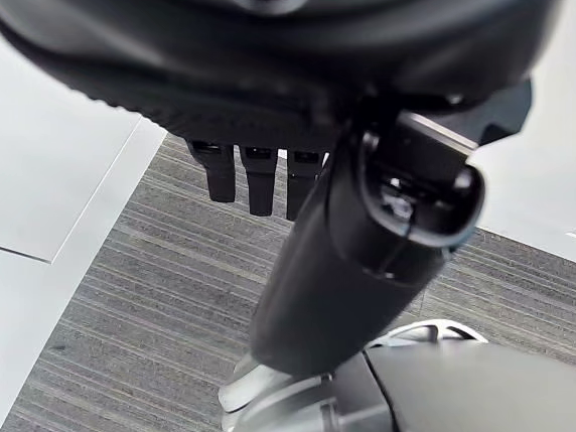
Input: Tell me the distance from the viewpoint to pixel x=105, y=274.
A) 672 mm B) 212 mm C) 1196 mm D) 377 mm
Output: A) 672 mm
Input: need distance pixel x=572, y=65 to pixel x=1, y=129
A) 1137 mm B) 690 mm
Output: B) 690 mm
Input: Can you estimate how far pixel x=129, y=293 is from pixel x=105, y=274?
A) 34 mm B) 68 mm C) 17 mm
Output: B) 68 mm
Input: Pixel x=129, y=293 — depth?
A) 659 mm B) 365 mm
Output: A) 659 mm
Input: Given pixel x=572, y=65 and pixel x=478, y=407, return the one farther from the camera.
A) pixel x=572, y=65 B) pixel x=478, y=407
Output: A) pixel x=572, y=65
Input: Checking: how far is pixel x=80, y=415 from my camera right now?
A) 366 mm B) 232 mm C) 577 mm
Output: C) 577 mm
